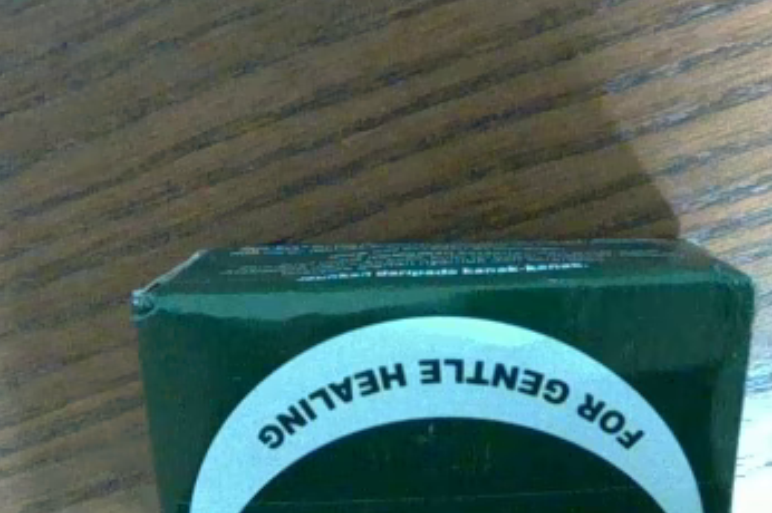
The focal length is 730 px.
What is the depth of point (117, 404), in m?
0.104
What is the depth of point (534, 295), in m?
0.066
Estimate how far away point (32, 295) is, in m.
0.101
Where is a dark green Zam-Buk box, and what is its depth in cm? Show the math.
Location: (447, 411)
Opposite edges: (157, 470), (732, 470)
Size in pixels = 732 − 157 = 575 px
Physical size ≈ 5.6 cm
Distance = focal length × physical size / size in pixels = 730 × 5.6 / 575 = 7.1 cm
